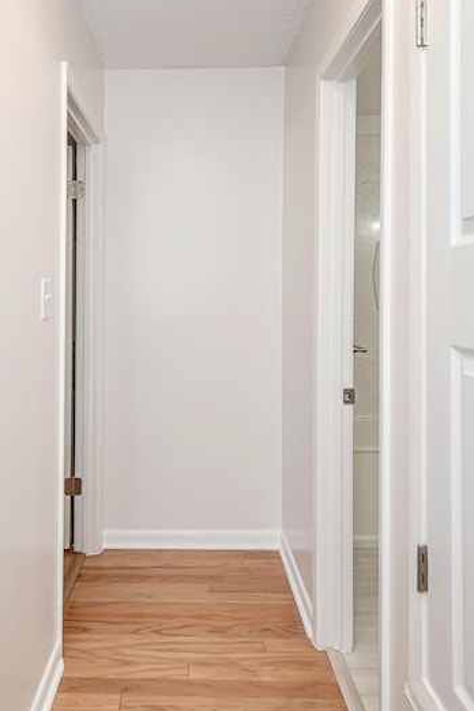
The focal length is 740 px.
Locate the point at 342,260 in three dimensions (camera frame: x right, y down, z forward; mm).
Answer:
(373, -331, 2585)

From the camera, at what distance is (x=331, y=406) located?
2.59 m

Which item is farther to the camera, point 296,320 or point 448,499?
point 296,320

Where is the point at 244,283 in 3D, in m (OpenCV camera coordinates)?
(0.04, -0.36, 3.76)

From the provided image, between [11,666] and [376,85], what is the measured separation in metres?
3.19

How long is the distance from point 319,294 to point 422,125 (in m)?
1.23

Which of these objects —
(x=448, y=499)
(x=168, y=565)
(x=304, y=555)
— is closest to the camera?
(x=448, y=499)

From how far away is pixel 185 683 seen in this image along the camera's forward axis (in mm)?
2362

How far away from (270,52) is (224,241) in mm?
910

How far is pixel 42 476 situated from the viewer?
7.48ft

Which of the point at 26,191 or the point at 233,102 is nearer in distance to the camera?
the point at 26,191

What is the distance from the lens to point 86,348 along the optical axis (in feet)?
11.9

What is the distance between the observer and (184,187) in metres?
3.77

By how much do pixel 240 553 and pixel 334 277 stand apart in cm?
171

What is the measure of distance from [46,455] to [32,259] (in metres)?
0.61

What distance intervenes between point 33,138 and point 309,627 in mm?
1894

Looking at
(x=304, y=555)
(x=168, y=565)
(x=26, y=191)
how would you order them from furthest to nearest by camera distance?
(x=168, y=565) → (x=304, y=555) → (x=26, y=191)

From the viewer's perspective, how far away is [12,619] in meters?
1.87

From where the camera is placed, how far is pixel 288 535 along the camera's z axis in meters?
3.51

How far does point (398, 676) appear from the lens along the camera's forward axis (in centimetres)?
156

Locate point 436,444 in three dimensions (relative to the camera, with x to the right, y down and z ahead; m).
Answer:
(0.36, 0.16, 1.29)

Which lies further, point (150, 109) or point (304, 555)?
point (150, 109)

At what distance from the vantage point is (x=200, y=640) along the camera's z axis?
106 inches
